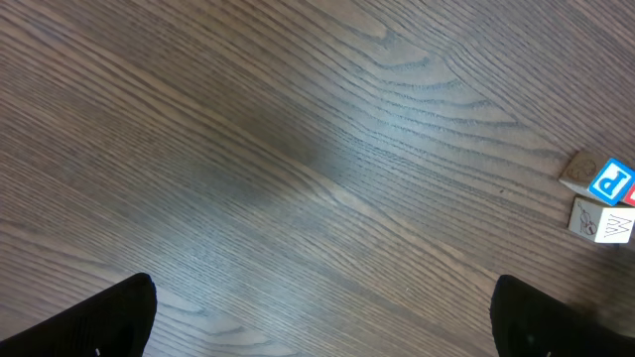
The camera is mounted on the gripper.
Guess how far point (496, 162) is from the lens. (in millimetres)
Its depth is about 272 millimetres.
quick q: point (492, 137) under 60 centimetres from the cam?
Yes.
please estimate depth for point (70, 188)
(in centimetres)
25.7 centimetres from the camera.
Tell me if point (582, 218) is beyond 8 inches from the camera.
Yes.
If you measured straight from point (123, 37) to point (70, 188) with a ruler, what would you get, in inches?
Around 5.0 inches.
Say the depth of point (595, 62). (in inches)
The camera is 10.1 inches from point (595, 62).
